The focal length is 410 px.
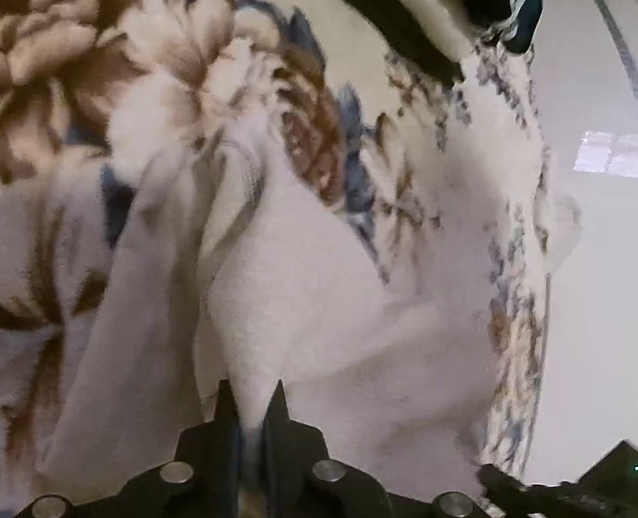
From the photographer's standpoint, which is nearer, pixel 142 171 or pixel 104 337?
pixel 104 337

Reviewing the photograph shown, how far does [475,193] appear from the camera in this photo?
0.46 meters

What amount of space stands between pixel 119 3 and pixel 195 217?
0.13m

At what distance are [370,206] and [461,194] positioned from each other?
17.3cm

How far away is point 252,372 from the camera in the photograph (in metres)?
0.10

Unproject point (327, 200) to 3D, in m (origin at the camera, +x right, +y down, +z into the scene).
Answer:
(0.006, -0.038, 0.266)

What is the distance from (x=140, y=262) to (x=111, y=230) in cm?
2.1

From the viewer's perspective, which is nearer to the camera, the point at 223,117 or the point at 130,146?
the point at 130,146

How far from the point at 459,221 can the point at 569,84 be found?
862 millimetres

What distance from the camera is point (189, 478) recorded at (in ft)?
0.22

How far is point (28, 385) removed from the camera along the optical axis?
126 millimetres

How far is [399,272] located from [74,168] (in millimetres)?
240

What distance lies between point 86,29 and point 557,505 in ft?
1.30

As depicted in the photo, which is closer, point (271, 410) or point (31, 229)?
point (271, 410)

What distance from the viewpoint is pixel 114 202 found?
160 millimetres

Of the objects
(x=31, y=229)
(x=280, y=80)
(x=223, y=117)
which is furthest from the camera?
(x=280, y=80)

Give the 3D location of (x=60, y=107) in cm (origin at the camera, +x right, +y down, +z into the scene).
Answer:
(-10.7, -6.8, 14.2)

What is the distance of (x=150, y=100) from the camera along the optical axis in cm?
17.5

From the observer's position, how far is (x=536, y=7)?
0.31 meters

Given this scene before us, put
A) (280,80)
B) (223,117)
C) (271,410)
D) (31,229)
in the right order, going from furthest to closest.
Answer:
(280,80), (223,117), (31,229), (271,410)

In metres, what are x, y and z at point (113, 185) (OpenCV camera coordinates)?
(-0.087, -0.033, 0.161)

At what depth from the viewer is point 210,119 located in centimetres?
20.2

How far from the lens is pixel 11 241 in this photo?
0.13 m
